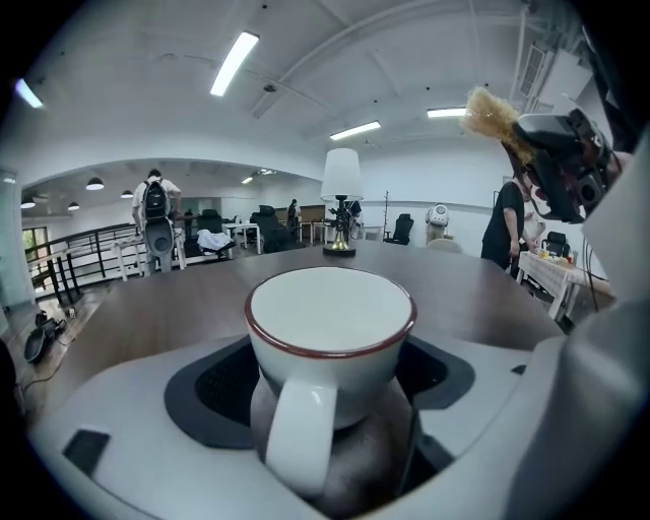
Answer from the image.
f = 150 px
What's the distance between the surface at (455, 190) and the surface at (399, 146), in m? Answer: Close to 1.842 m.
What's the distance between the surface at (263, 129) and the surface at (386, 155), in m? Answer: Close to 3.285 m.
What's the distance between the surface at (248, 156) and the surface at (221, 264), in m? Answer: Close to 3.770 m.
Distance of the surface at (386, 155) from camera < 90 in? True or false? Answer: False.
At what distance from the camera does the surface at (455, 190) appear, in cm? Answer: 279.6 cm, roughly.
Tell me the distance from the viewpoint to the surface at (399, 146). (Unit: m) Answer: Close to 3.353 m.
